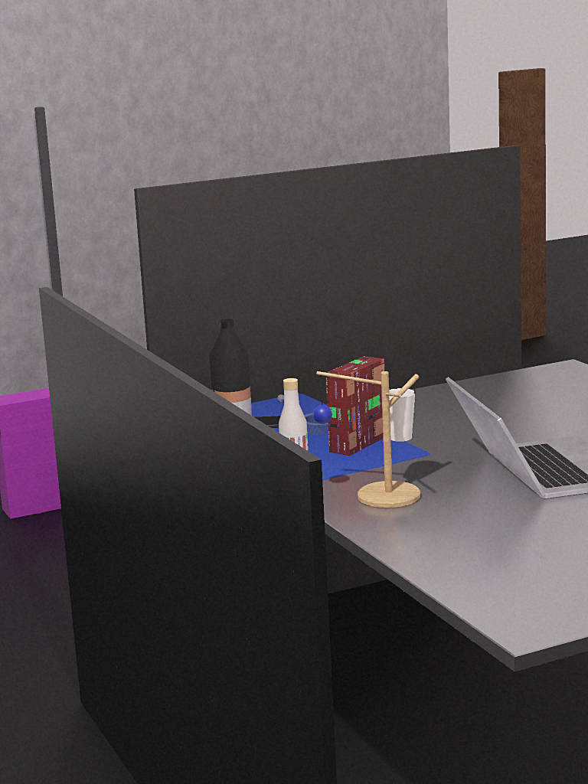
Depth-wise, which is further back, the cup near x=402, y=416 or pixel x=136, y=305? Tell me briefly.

Farther: pixel x=136, y=305

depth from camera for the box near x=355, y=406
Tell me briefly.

Depth: 3.30 meters.

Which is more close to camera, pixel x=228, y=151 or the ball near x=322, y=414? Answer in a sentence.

The ball near x=322, y=414 is closest.

